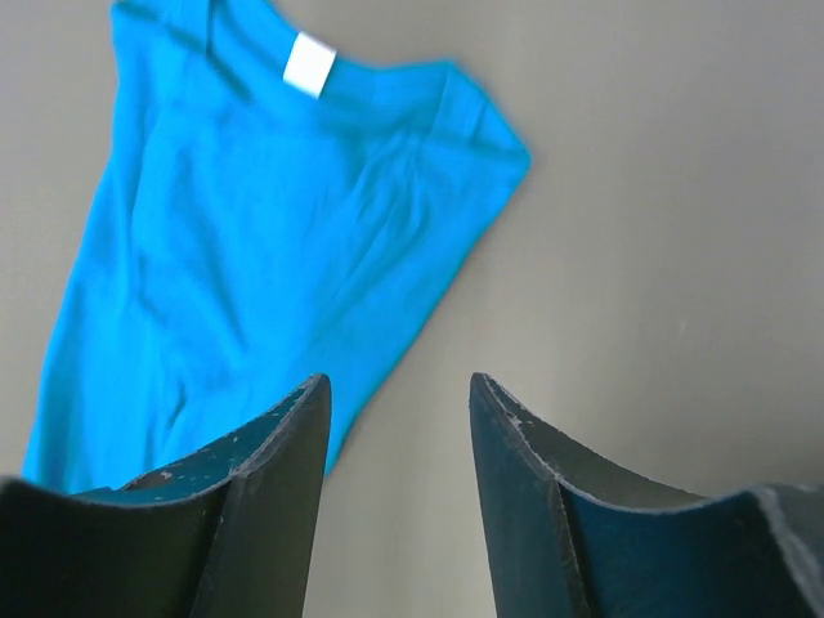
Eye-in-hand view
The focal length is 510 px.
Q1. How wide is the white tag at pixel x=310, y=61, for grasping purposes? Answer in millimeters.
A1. Roughly 25 millimeters

